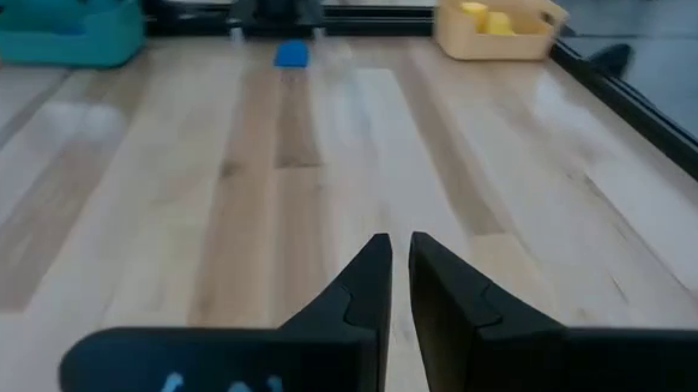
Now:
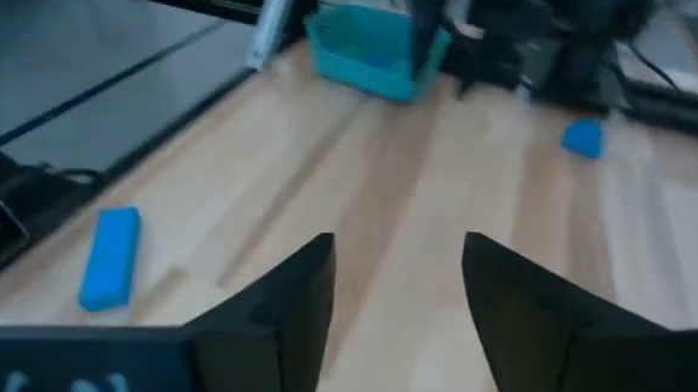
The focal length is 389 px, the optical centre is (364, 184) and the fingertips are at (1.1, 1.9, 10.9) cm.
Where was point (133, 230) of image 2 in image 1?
out of view
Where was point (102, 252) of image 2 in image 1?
out of view
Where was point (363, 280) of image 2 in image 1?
[74, 216]
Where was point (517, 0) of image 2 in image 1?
out of view
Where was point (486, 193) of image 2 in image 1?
[203, 117]
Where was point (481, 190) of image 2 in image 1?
[198, 116]
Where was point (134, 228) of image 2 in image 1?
out of view
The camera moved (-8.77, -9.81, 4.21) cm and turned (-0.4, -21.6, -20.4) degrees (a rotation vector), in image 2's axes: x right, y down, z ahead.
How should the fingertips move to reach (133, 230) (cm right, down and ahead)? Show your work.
Match in image 1: out of view, so can't triangulate
Depth ~ 28.2 cm
Right of the camera ~ -16.9 cm
Down from the camera ~ 3.4 cm
From the fingertips = (right, down, depth) - fingertips = (-16.9, 3.4, 28.2) - (1.1, 1.9, 10.9) = (-18.0, 1.5, 17.3) cm
If I closed now, would that point be between the fingertips? no
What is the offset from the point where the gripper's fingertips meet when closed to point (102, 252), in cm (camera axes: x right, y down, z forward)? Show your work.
Match in image 1: out of view, so can't triangulate
Depth ~ 26.0 cm
Right of the camera ~ -17.7 cm
Down from the camera ~ 4.6 cm
From the fingertips = (right, down, depth) - fingertips = (-17.7, 4.6, 26.0) - (1.1, 1.9, 10.9) = (-18.8, 2.7, 15.1) cm
If I closed now, would that point be between the fingertips? no
